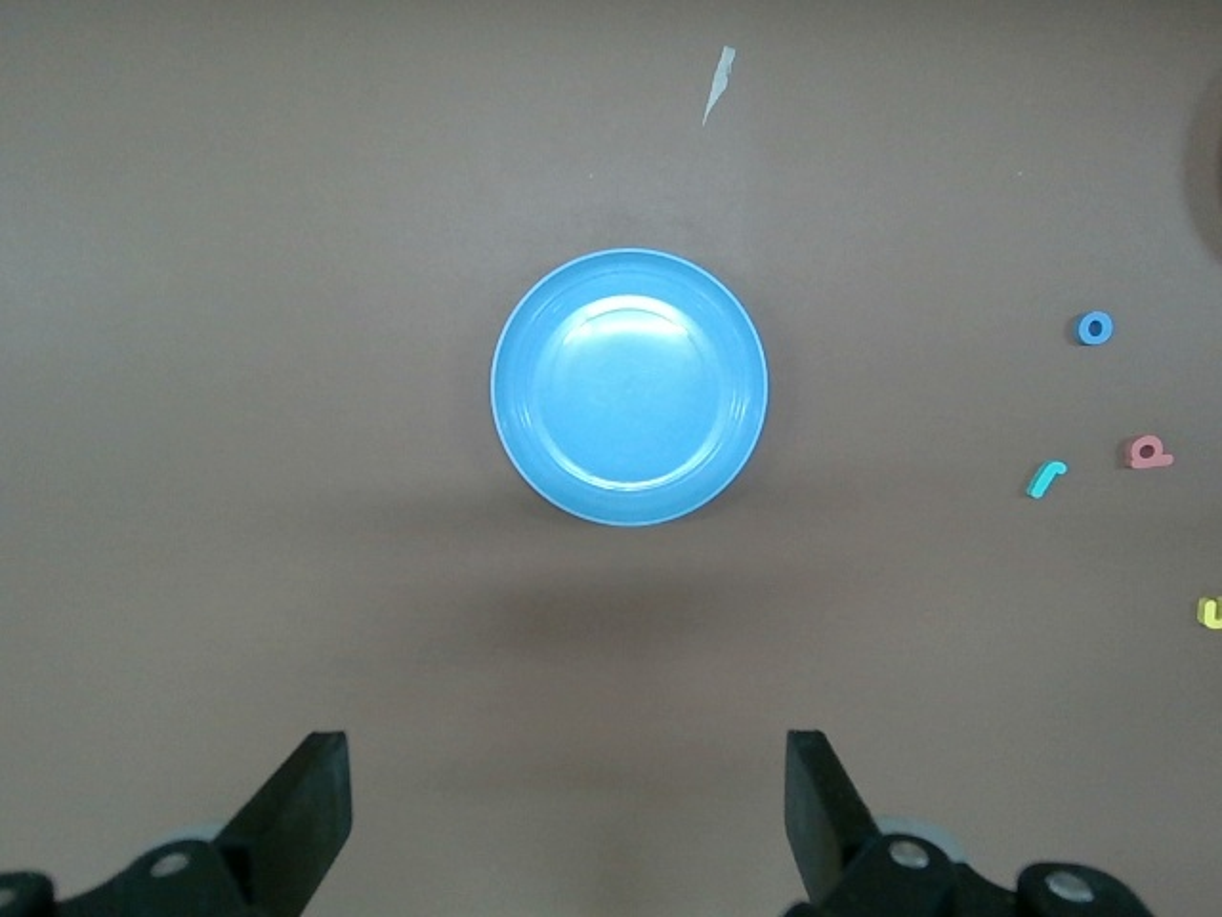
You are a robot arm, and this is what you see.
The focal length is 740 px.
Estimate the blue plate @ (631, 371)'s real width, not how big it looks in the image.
That'd be about 19.7cm.
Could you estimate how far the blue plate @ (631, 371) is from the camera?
Looks like 54.4cm.
